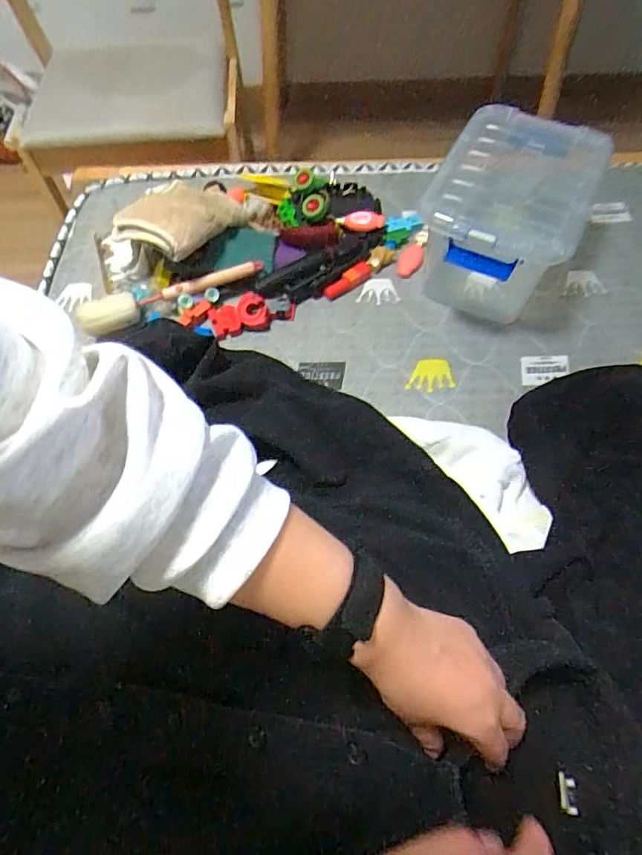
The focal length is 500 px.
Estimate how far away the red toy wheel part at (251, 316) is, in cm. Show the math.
Edges: (213, 335), (292, 303)
Physical span ≈ 12.6 cm
Span in pixels = √((292 - 213)² + (335 - 303)²) = 85 px
Depth = focal length · physical span / span in pixels = 500 · 12.6 / 85 = 74.1 cm
